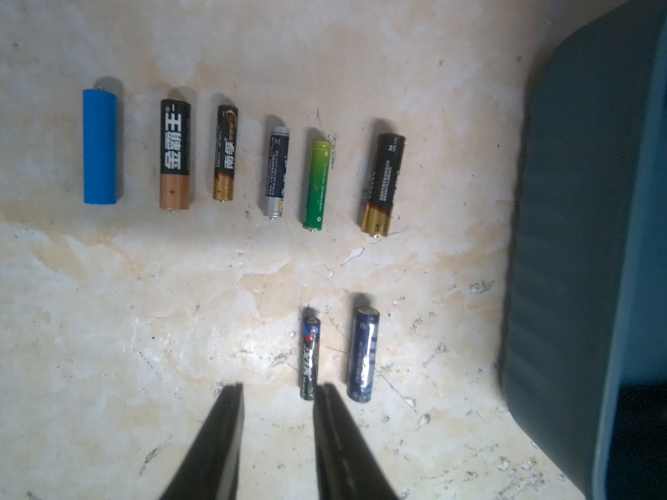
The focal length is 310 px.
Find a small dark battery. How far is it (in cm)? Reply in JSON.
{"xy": [311, 323], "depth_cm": 16.7}
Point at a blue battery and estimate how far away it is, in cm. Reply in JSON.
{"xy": [98, 100], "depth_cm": 14.0}
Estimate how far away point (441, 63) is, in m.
0.165
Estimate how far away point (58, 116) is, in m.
0.151
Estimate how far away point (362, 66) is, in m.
0.161
